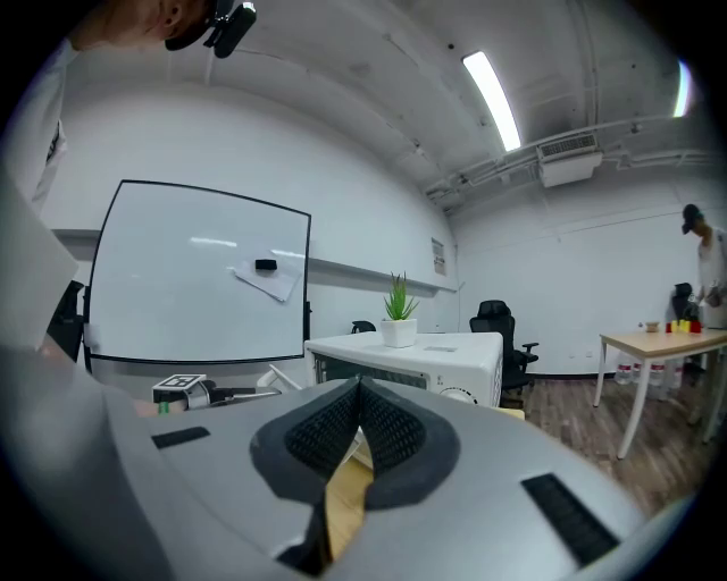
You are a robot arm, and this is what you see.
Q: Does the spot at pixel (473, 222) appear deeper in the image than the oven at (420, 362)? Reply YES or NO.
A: YES
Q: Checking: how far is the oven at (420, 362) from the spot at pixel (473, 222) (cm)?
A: 334.5 centimeters
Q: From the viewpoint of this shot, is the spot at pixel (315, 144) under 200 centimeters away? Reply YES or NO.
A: YES
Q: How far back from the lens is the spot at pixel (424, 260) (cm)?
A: 214.7 centimeters
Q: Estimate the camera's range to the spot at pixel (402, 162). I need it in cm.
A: 195.7 centimeters
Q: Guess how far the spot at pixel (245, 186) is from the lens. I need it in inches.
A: 35.2 inches
